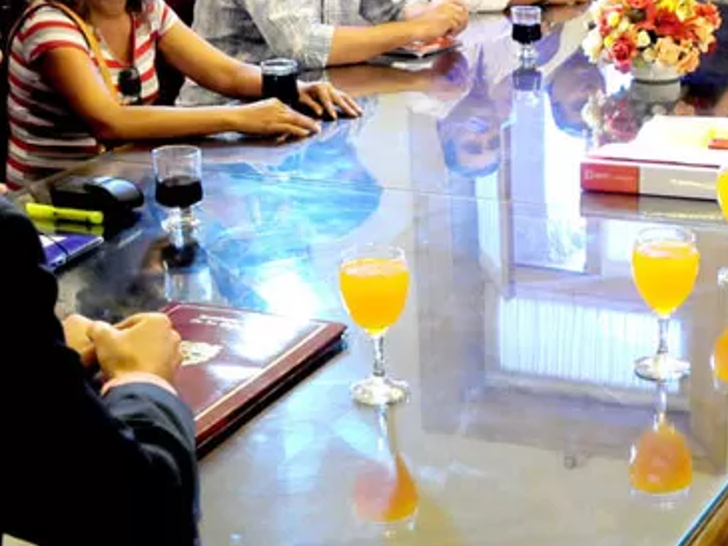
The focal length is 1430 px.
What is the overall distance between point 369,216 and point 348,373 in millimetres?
559

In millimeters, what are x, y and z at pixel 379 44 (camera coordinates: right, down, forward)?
(34, -498, 3141)

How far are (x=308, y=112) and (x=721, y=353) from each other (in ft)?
4.20

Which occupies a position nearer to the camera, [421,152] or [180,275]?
[180,275]

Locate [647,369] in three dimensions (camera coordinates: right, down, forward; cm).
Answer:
(30, 10, 150)

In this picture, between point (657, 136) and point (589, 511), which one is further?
point (657, 136)

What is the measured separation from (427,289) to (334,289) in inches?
4.5

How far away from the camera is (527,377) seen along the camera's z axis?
1509 millimetres

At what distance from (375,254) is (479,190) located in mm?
667

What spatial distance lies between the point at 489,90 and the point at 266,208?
2.87 feet

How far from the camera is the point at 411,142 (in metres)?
2.49

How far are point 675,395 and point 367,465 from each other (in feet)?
1.08

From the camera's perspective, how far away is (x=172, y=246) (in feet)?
6.42

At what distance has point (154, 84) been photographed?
2.87 m

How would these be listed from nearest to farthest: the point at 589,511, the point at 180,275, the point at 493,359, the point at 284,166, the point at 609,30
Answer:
the point at 589,511 < the point at 493,359 < the point at 180,275 < the point at 284,166 < the point at 609,30

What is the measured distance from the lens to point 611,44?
9.07ft

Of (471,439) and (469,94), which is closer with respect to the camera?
(471,439)

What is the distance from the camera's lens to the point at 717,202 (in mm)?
2082

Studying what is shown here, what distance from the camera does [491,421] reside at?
1.42 meters

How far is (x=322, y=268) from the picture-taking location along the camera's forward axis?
186 centimetres

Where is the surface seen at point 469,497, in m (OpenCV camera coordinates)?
(0.09, 0.20, 1.28)

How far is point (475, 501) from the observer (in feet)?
4.17

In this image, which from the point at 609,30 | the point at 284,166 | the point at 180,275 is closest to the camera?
the point at 180,275
